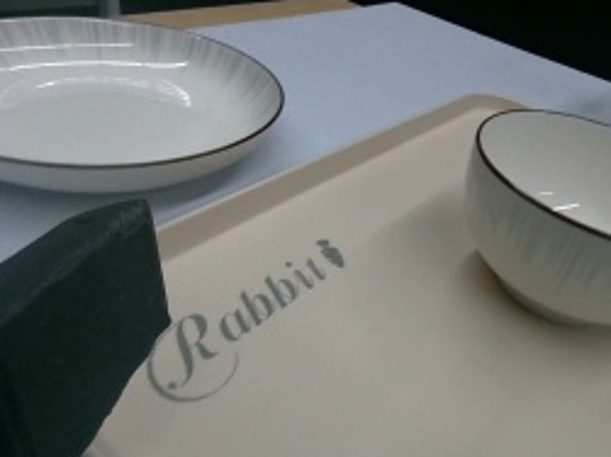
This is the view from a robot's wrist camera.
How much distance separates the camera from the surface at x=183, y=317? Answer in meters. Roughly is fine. Approx. 0.20 m
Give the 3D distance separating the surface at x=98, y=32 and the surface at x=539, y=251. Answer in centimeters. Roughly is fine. Approx. 30 cm
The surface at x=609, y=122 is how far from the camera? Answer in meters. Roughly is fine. Approx. 0.44 m
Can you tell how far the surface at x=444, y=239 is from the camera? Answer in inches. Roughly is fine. Approx. 10 in
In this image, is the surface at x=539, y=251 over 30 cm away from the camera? No
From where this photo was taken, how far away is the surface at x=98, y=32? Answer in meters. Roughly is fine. Approx. 0.35 m
